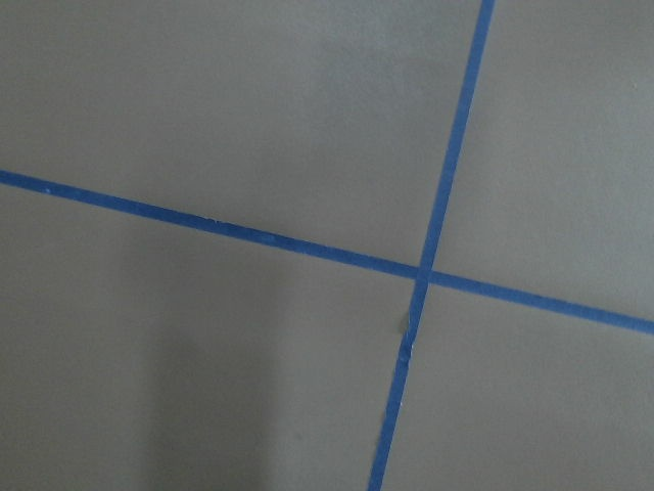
How far is the spot at (272, 102) to the spot at (400, 191) in inches? Leave out the unit.
Answer: 4.7
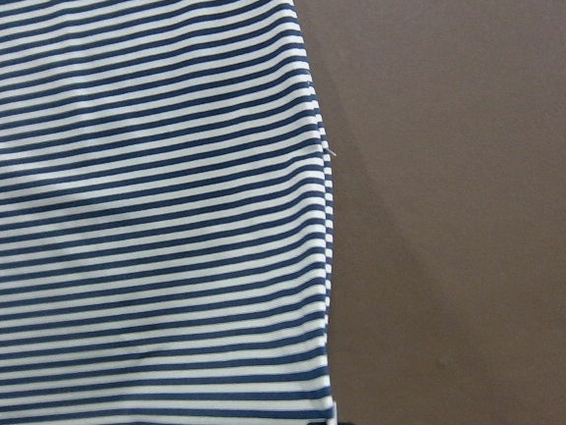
How far is the spot at (450, 47) to the spot at (210, 382) in inches? Leave out the unit.
Answer: 6.9
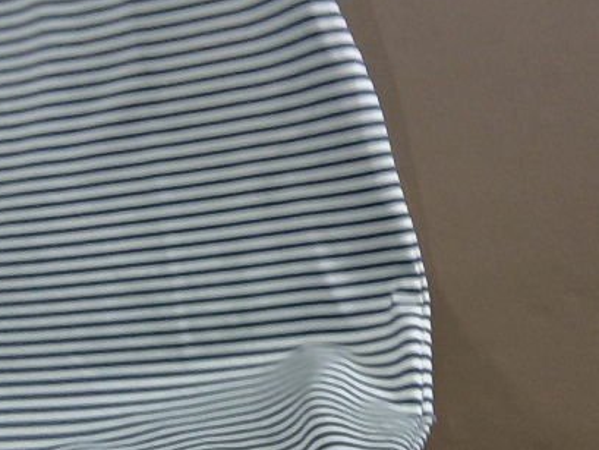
How far is the spot at (469, 69) to the spot at (287, 298) in inches? Leave out the unit.
Answer: 4.7
